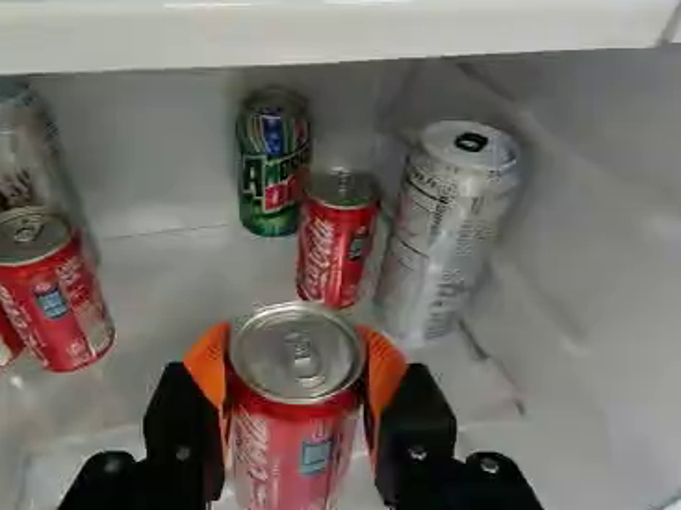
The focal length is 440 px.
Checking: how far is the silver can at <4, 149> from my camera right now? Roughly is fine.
Approx. 10 in.
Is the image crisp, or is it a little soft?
a little soft
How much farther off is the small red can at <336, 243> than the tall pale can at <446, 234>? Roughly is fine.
Approx. 2 in.
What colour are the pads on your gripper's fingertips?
orange
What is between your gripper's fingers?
a Coca-Cola can
